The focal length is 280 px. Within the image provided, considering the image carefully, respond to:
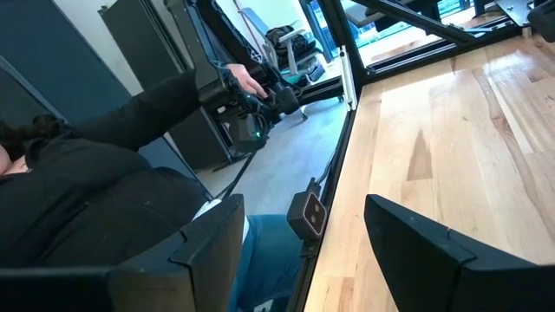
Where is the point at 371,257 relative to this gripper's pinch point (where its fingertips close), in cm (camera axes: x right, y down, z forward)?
(8.8, 9.4, 19.9)

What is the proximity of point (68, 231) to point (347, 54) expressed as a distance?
2.109 feet

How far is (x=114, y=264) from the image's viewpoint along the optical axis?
0.459 m

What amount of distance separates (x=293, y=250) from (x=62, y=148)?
519mm

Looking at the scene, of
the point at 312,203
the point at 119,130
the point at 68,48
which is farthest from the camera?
the point at 68,48

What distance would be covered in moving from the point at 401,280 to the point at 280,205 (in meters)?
1.873

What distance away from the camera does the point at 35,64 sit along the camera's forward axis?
1.528 m

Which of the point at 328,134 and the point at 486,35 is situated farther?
the point at 328,134

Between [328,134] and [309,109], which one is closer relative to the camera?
[328,134]

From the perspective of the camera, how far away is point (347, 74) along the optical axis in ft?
2.045

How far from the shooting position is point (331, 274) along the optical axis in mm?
317

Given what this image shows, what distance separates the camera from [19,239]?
1.444 ft

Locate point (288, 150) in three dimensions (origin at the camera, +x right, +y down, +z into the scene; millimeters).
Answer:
(54, -52, 2537)

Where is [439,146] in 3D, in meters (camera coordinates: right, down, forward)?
(0.220, -0.013, 0.391)

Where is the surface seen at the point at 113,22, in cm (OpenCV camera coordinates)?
(-158.4, -124.6, 259.4)

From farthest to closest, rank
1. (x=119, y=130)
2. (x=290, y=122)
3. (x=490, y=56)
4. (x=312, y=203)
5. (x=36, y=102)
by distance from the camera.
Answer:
(x=290, y=122) > (x=36, y=102) > (x=119, y=130) > (x=490, y=56) > (x=312, y=203)

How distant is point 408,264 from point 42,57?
2112 mm

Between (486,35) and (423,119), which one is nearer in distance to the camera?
(423,119)

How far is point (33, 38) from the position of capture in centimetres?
153.6

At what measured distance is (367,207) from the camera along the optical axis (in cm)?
10.4

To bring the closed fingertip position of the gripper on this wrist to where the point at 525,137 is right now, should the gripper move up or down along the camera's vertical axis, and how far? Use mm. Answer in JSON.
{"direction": "up", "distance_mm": 41}

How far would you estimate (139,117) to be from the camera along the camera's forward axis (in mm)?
618

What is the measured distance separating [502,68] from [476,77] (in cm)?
3.7

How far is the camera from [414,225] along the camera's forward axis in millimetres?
76

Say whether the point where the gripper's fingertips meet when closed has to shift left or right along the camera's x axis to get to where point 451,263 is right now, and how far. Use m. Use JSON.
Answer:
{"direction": "right", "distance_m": 0.026}

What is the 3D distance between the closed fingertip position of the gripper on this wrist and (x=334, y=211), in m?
0.297

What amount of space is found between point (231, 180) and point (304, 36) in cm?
149.7
